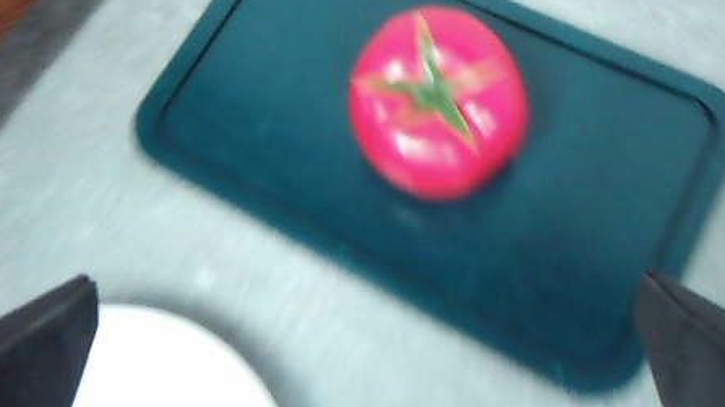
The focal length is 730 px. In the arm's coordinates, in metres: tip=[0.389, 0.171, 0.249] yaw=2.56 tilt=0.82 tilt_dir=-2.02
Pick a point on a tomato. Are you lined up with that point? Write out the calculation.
Tomato: pixel (438, 101)
Going straight down, the gripper lands at: (431, 403)
Offset right in the picture ≈ 0.010 m
Offset up in the picture ≈ 0.106 m
Picture right, in the arm's axes = (cos(yaw), sin(yaw)) = (cos(2.56), sin(2.56)) = (-0.836, 0.549)
Picture up, in the arm's axes = (-sin(yaw), cos(yaw)) = (-0.549, -0.836)
Move = offset right × picture right + offset up × picture up = 0.010 × (-0.836, 0.549) + 0.106 × (-0.549, -0.836) = (-0.067, -0.083) m
New position = tip + move = (0.389, 0.171) + (-0.067, -0.083) = (0.322, 0.088) m
Length of the move = √((-0.067)² + (-0.083)²) = 0.107 m
Lined up (within 0.02 m)? 0.107 ≥ 0.02, so no
